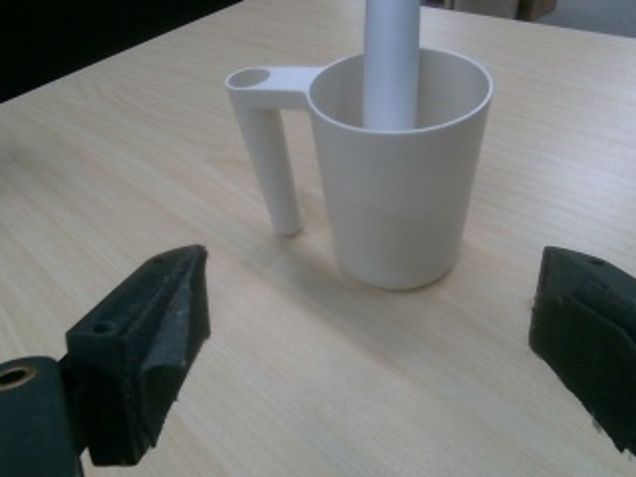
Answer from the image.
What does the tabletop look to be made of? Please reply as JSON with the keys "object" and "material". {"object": "tabletop", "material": "wood or wood-look laminate"}
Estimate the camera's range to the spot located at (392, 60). Approx. 18.4 centimeters.
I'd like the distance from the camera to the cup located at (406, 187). Approx. 17.6 centimeters.
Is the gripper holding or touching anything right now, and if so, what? Nothing, it looks empty
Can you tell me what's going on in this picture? Two dark gripper fingers are open in front of a pale cup with a side handle, which stands on a light wood-grain table with a pale rod-like object upright in it.
